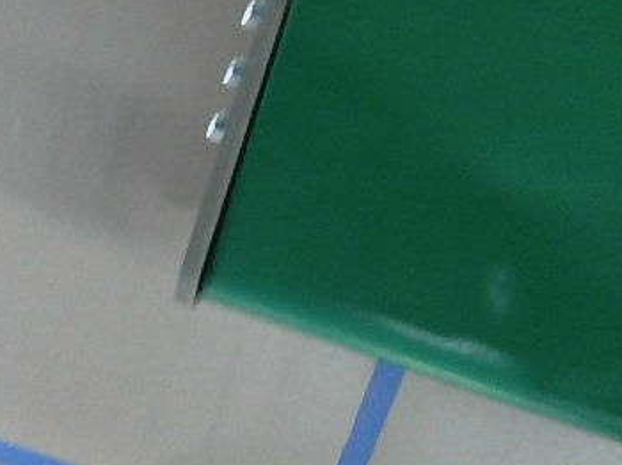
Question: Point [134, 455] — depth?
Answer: It's roughly 291 millimeters from the lens.

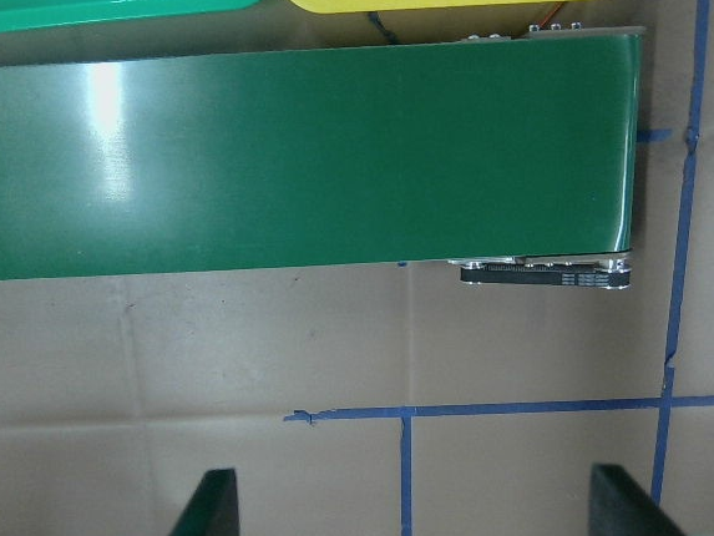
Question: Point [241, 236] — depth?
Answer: It's roughly 416 millimeters from the lens.

